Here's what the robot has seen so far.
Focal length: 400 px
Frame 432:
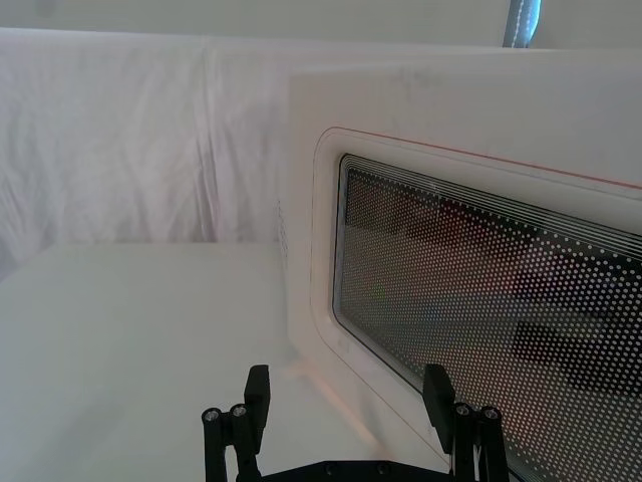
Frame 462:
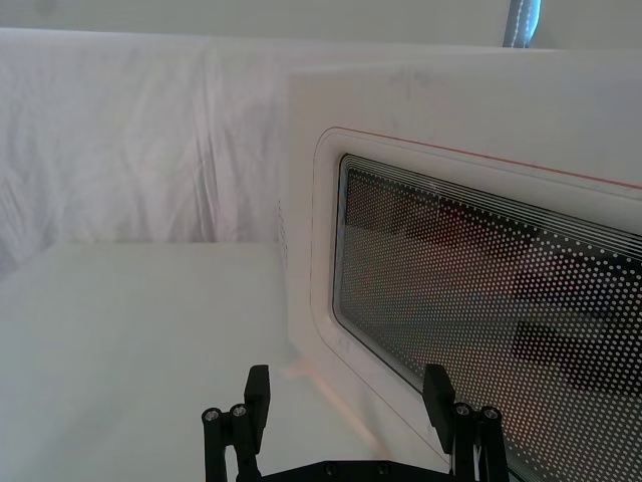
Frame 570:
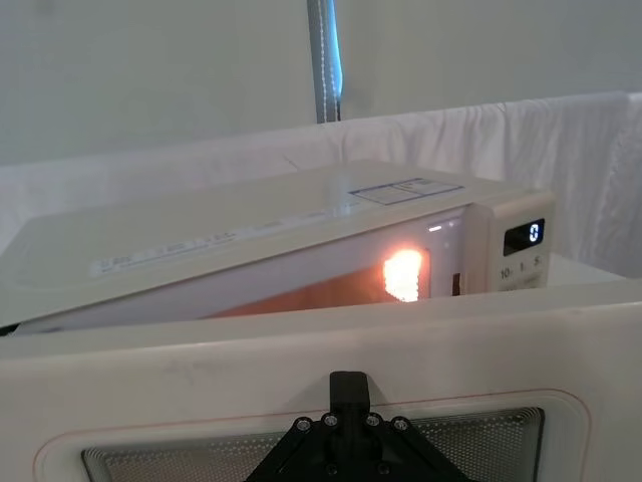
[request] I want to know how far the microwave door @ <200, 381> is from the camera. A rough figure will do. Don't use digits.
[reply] One hundred sixty-nine millimetres.
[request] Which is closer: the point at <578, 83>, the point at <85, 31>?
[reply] The point at <85, 31>.
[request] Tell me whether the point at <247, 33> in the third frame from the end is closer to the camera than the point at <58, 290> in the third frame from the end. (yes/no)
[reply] No.
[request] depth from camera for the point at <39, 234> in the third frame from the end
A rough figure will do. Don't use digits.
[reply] Six hundred fifty-one millimetres.
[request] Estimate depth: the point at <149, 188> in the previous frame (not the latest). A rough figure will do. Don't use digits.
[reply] Six hundred forty-four millimetres.
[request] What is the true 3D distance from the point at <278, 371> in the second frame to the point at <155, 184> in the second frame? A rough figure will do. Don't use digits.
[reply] Four hundred twenty-one millimetres.
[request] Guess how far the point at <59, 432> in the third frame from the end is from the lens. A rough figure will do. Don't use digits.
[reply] Two hundred ninety-three millimetres.
